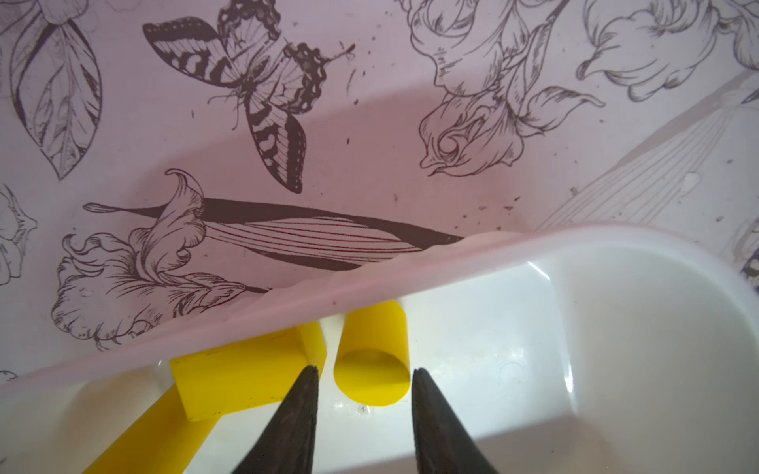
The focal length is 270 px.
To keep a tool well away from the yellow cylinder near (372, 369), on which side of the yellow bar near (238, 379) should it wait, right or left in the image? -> left
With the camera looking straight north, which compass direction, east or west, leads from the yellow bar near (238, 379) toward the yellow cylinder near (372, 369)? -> east
